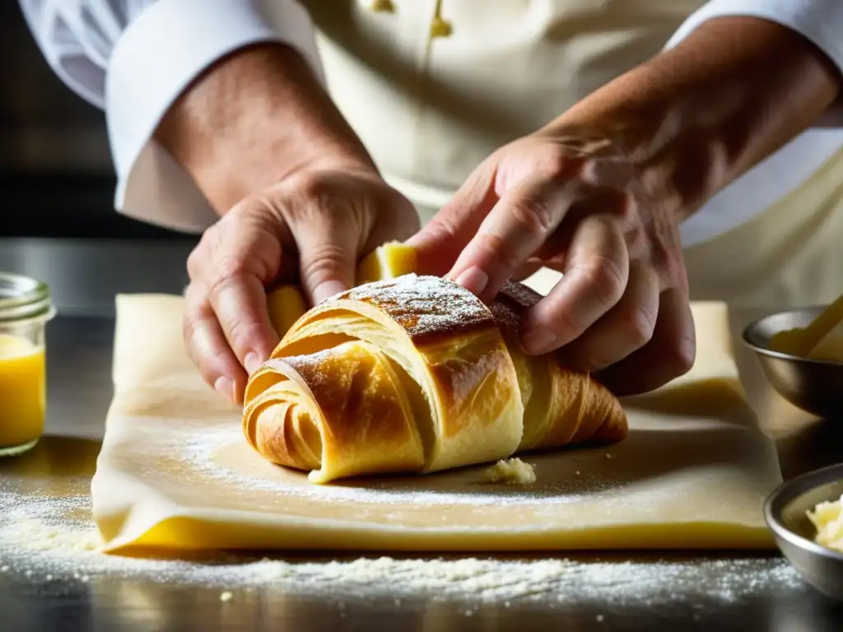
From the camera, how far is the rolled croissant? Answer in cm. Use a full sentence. The rolled croissant is at a depth of 70.4 cm.
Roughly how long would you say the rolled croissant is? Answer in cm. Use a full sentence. From one end to the other, the rolled croissant is roughly 13.4 cm.
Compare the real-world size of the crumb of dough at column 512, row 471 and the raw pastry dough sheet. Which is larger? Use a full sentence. In actual size, the bigger of the raw pastry dough sheet and the crumb of dough at column 512, row 471 is the raw pastry dough sheet.
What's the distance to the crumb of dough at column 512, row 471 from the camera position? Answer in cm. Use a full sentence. Measured from the camera, the crumb of dough at column 512, row 471 is 69.3 cm away.
